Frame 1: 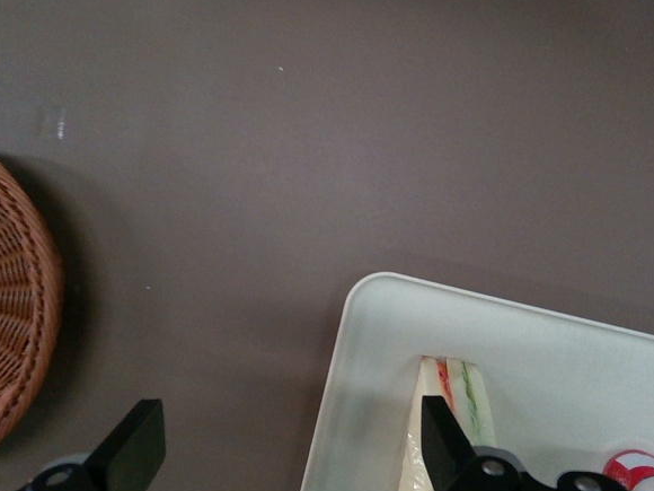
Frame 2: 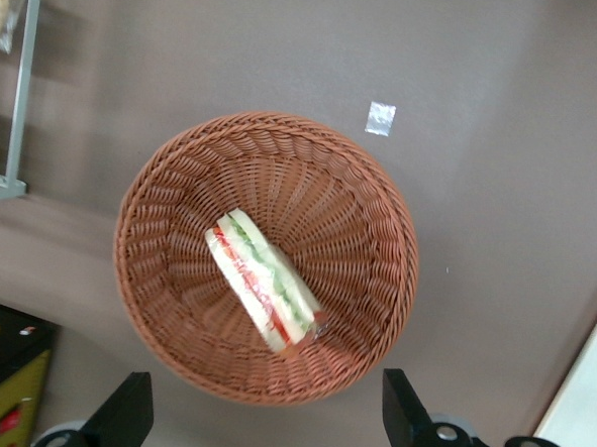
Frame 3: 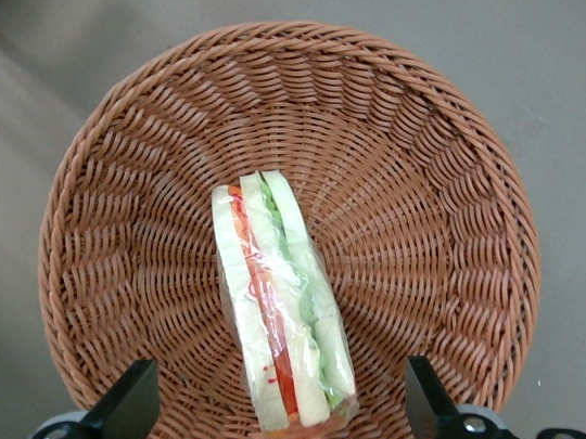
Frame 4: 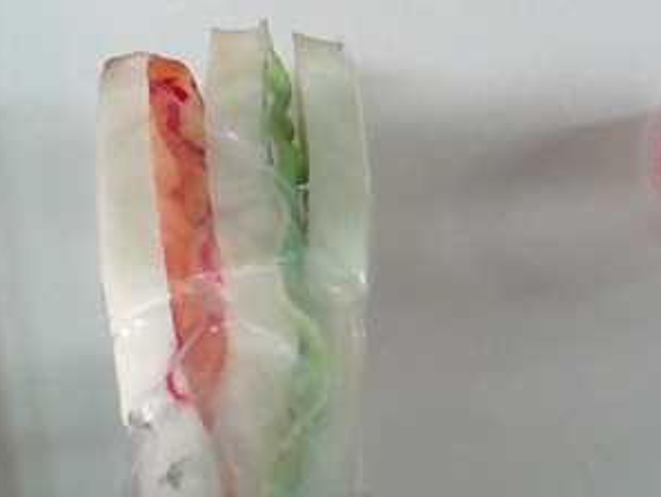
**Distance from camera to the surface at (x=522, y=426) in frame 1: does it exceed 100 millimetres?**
Yep

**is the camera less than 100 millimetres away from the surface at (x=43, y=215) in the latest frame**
Nope

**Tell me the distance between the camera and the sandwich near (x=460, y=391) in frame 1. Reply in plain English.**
That's 342 millimetres.

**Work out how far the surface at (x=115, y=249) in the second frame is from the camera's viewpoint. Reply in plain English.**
It's roughly 379 millimetres from the lens.

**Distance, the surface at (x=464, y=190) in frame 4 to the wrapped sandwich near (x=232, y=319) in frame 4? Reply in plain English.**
My estimate is 178 millimetres.

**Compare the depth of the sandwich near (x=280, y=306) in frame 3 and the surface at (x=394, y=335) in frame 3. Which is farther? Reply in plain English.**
Farther: the surface at (x=394, y=335) in frame 3

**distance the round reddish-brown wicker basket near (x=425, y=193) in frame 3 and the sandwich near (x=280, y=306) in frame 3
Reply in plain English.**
That's roughly 135 millimetres.

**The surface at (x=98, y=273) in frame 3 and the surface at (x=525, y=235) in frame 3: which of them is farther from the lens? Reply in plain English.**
The surface at (x=98, y=273) in frame 3, I'd say.

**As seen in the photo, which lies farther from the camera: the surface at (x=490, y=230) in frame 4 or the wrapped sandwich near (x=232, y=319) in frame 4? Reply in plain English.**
The more distant is the surface at (x=490, y=230) in frame 4.

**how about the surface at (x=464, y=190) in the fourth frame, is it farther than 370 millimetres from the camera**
Nope

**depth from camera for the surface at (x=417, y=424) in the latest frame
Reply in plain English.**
I'd estimate 307 millimetres.

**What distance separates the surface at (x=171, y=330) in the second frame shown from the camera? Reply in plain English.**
It's 414 millimetres away.

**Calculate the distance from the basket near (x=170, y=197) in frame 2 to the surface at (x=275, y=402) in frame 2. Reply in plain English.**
Estimated: 237 millimetres.

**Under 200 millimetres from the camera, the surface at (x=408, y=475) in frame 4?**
Nope

